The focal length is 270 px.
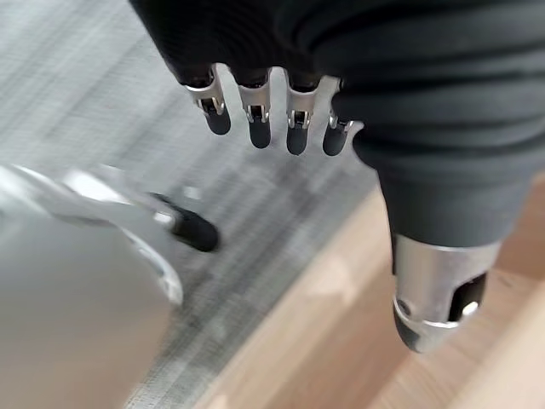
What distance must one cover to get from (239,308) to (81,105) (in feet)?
1.77

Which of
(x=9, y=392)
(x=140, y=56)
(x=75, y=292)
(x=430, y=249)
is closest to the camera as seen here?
(x=430, y=249)

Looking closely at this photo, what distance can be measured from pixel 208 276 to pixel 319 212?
0.983ft

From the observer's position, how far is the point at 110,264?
0.582 ft

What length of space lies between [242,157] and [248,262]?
0.788ft

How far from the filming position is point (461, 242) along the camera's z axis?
57mm

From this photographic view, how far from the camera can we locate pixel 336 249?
2.103 ft

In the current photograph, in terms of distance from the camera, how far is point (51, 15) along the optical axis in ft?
1.68

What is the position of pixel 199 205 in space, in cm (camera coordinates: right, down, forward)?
(-17.6, -2.7, 58.9)

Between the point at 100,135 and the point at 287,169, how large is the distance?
39.4 centimetres

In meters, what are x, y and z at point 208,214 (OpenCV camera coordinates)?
(-0.159, -0.009, 0.593)

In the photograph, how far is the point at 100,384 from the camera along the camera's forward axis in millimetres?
167

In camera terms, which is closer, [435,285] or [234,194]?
[435,285]

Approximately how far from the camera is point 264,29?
63 millimetres

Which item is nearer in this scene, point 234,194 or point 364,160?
point 364,160

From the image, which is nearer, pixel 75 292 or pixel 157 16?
pixel 157 16

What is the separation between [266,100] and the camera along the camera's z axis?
17.0cm

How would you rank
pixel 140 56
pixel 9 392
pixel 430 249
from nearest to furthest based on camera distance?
1. pixel 430 249
2. pixel 9 392
3. pixel 140 56

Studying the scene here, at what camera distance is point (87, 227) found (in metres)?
0.17

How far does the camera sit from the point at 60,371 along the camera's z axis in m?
0.14

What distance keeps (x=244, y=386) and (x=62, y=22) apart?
32.62 inches

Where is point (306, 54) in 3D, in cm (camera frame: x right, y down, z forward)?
(0.6, -3.9, 6.4)

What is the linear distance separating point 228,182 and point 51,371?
48.6cm
